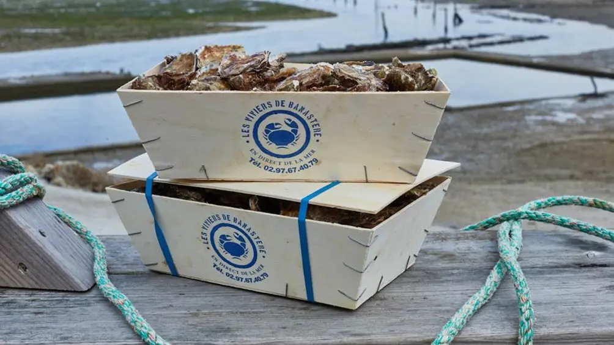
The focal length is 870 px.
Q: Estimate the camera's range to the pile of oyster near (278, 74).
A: Around 38.6 in.
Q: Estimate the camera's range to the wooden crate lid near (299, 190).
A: Around 36.8 in.
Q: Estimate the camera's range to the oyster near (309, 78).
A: Around 37.2 in.
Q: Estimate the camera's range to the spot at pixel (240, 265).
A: Around 38.9 in.
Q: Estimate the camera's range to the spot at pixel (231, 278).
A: Around 39.5 in.
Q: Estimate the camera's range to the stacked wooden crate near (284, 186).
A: Around 37.3 in.
